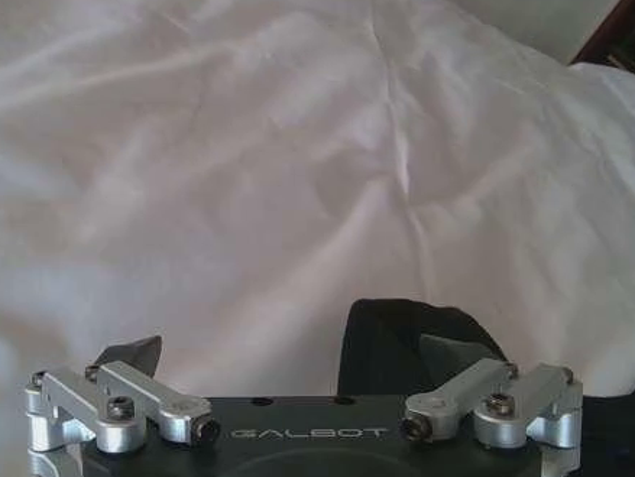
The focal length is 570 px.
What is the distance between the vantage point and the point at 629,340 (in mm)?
447

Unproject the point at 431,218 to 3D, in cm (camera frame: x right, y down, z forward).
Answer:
(8.7, -1.5, 44.8)

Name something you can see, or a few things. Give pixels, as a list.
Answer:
- T-shirt (411,346)

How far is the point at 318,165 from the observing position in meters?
0.429

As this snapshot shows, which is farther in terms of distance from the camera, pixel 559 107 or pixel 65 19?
pixel 559 107

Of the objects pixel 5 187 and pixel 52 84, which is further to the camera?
pixel 52 84

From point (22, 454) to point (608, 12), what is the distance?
3666 mm

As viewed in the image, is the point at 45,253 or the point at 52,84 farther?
the point at 52,84

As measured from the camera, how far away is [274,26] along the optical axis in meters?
0.612

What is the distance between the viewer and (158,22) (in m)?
0.497

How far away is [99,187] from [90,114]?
70mm

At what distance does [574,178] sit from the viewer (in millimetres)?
681

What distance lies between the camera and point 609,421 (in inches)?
13.64

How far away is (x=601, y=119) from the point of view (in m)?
0.945

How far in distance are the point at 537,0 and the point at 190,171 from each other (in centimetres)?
329.2

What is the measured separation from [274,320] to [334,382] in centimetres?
4.3

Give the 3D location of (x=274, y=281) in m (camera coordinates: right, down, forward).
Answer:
(-0.024, 0.023, 0.312)

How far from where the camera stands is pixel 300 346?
28.4 cm
